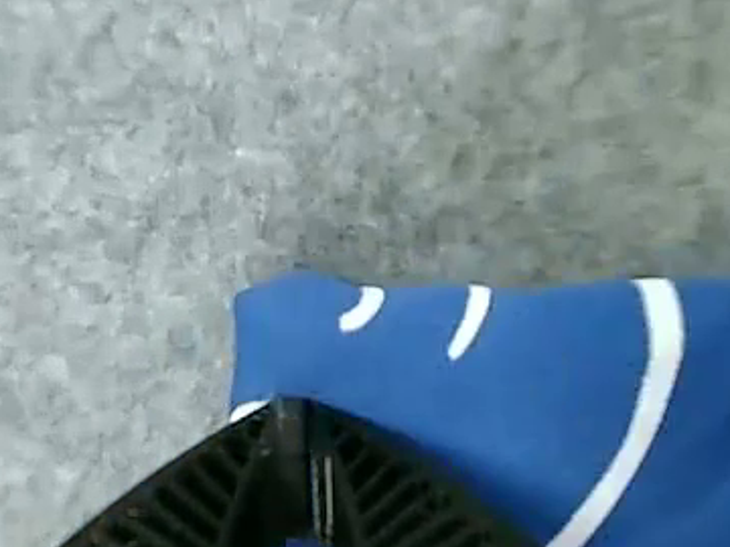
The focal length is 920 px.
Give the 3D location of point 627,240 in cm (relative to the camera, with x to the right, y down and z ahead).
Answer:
(4.0, -0.5, 14.2)

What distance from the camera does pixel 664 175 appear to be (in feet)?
0.459

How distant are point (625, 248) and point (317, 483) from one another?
59mm

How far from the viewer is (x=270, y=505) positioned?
0.398ft

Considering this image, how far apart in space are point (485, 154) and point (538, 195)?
0.033 ft

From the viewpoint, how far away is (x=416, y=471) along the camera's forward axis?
0.113 m

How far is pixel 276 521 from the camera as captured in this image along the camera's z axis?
0.123 metres

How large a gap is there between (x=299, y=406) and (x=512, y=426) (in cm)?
3.0

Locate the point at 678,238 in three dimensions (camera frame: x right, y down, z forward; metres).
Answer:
(0.048, -0.005, 0.142)

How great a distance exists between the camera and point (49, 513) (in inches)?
5.75

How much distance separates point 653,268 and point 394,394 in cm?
4.5

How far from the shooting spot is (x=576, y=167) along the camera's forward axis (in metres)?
0.139

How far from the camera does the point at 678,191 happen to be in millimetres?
140

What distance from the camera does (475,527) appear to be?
10.2 cm

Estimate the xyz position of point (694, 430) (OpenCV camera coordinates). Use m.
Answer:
(0.046, 0.022, 0.130)

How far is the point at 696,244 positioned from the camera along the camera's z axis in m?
0.142
